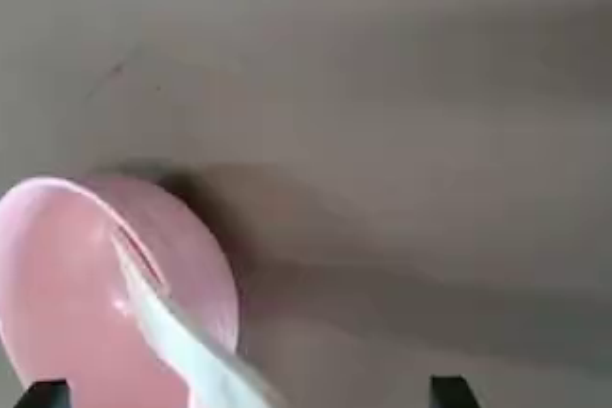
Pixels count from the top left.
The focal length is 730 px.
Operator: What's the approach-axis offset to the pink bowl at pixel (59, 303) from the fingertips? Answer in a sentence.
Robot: The forward distance from the fingertips along the approach axis to the pink bowl at pixel (59, 303) is 6.6 inches.
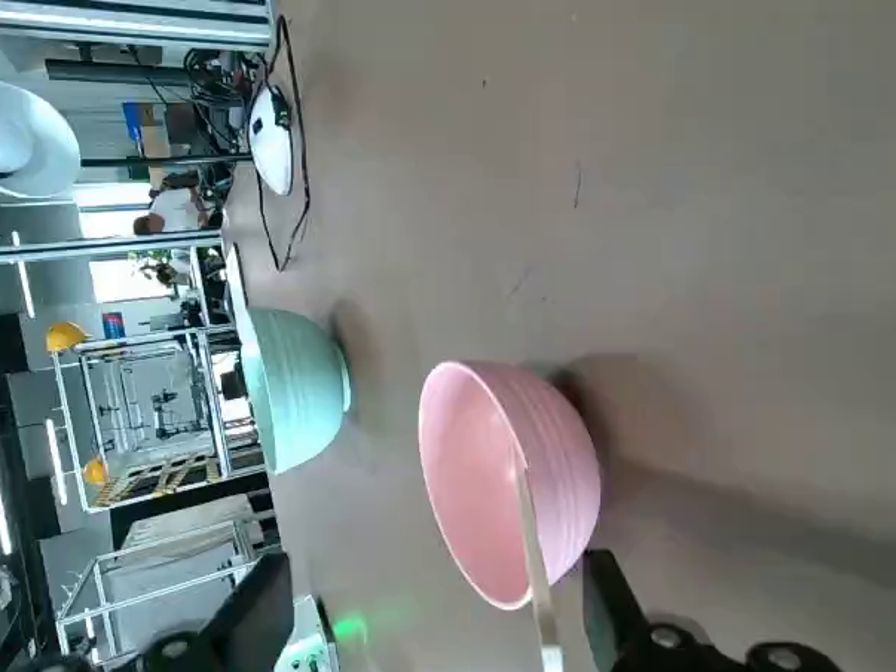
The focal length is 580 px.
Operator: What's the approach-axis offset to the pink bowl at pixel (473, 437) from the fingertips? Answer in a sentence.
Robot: The forward distance from the fingertips along the approach axis to the pink bowl at pixel (473, 437) is 6.7 inches.
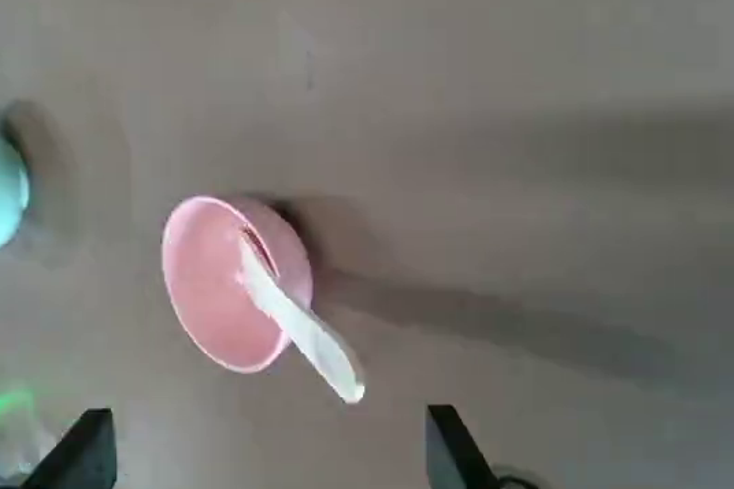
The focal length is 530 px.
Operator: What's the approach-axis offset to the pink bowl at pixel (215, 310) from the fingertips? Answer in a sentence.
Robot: The forward distance from the fingertips along the approach axis to the pink bowl at pixel (215, 310) is 9.1 inches.
